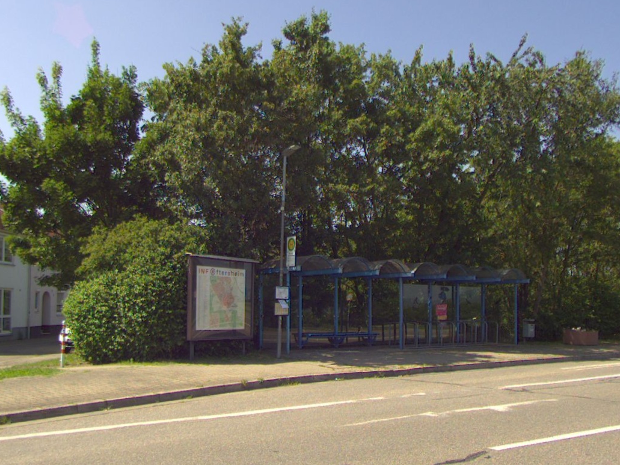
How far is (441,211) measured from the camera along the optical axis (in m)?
23.2

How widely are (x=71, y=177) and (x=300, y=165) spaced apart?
7.04 meters

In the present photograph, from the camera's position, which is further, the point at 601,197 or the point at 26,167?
the point at 601,197

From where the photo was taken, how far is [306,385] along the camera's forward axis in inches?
435

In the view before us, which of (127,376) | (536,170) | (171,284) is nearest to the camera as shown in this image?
(127,376)

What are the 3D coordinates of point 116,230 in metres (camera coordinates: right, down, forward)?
(-5.16, -0.06, 15.46)

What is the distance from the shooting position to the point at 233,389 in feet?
34.1

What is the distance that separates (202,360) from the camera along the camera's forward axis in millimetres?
13460

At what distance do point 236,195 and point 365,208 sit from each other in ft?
35.2

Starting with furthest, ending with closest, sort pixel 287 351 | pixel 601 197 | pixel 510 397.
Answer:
pixel 601 197
pixel 287 351
pixel 510 397

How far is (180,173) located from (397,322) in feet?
27.9

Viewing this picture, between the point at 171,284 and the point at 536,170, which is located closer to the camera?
the point at 171,284

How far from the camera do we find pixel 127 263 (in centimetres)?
1445

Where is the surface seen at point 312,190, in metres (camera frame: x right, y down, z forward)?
(0.04, -1.41, 21.39)

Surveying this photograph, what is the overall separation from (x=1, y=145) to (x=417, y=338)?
15.4 metres

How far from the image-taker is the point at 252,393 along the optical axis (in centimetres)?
994

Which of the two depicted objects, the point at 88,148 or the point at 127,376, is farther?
the point at 88,148

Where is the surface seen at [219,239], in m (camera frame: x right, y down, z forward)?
(-2.44, 0.16, 15.68)

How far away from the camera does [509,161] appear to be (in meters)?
22.1

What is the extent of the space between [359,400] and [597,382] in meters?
5.22

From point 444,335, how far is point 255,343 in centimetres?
876

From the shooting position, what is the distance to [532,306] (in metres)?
26.1

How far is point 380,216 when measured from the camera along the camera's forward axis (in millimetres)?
20908
